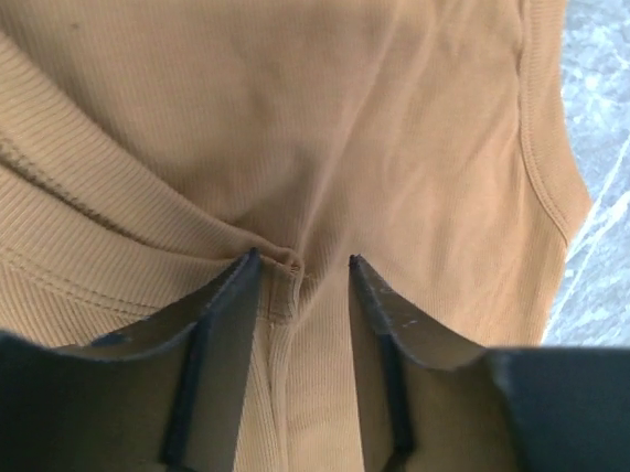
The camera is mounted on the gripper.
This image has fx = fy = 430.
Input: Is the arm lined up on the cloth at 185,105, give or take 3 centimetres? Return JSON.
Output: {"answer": false}
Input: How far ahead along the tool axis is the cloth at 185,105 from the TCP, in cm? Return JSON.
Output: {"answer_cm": 2.7}
